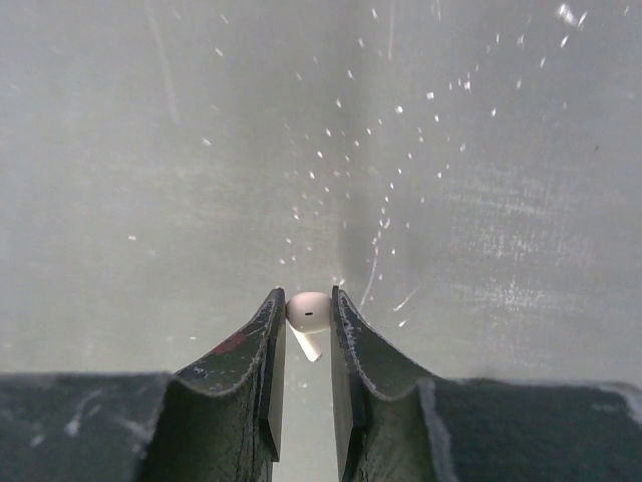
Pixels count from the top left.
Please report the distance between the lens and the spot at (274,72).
I'd say 20.5 cm.
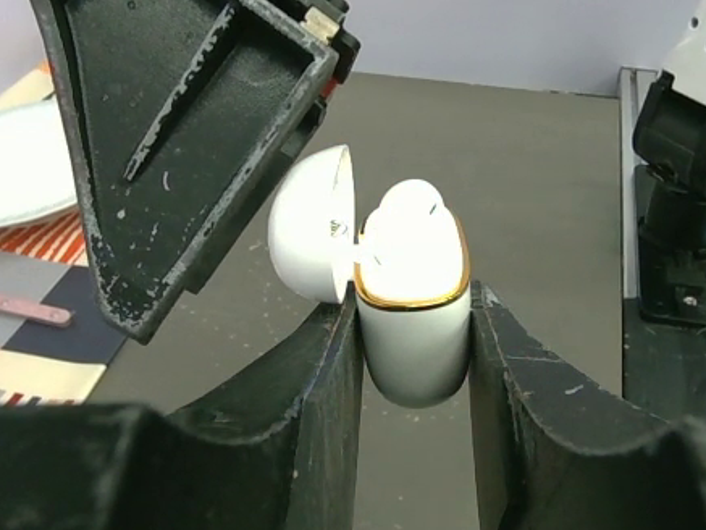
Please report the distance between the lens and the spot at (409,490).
I'd say 39.4 cm.
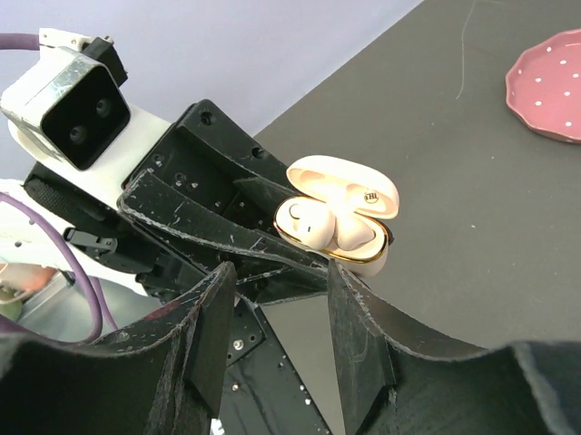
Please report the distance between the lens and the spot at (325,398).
I'd say 41.4 cm.
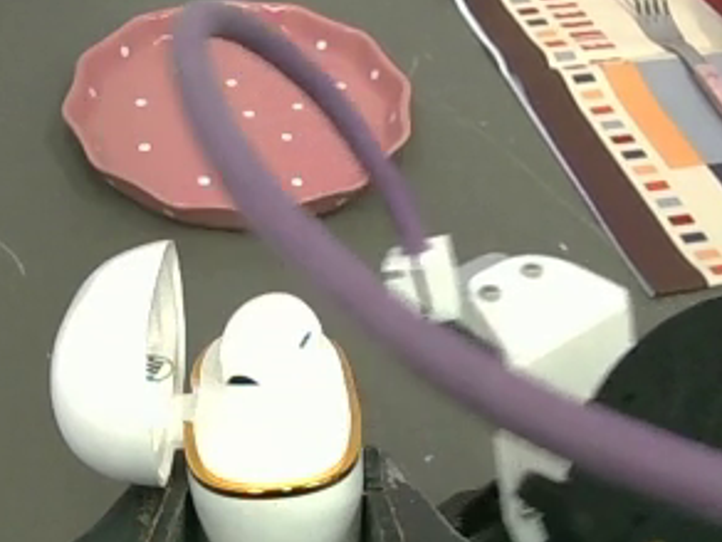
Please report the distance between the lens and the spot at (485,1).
I'd say 68.8 cm.
